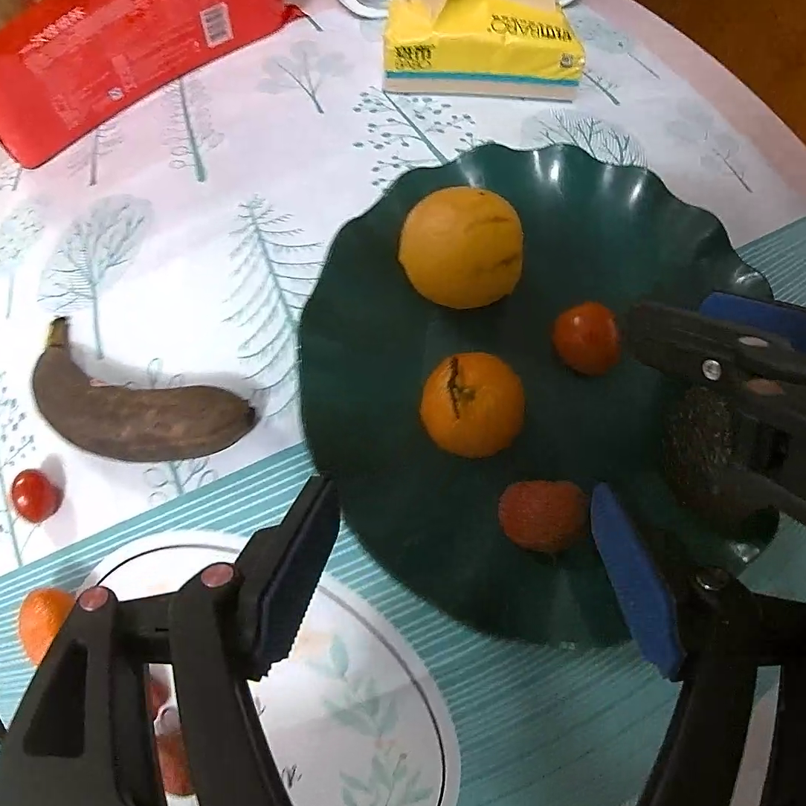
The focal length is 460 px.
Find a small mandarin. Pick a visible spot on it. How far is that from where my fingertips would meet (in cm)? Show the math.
Where the fingertips would meet: pixel (458, 488), depth: about 13.1 cm
Small mandarin: pixel (472, 404), depth: about 15.7 cm
Ahead = object depth - fingertip depth = 15.7 - 13.1 = 2.6 cm
Right of the fingertips: about 0.5 cm
Down from the fingertips: about -2.3 cm
Straight-line distance = sqrt(ahead^2 + right^2 + down^2) = sqrt(2.6^2 + 0.5^2 + (-2.3)^2) = 3.5 cm
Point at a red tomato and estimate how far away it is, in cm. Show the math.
Location: (585, 337)
Edges: (586, 301), (586, 375)
Apparent size = 375 - 301 = 74 px
Real size: about 3.1 cm
Distance from the camera = focal length * real size / apparent size = 460 * 3.1 / 74 = 19.3 cm
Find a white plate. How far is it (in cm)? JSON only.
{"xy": [387, 683], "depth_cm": 15.0}
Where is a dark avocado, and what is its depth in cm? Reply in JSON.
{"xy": [700, 452], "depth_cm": 14.9}
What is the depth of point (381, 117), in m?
0.258
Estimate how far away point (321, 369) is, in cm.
17.0
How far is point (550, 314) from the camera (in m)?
0.206
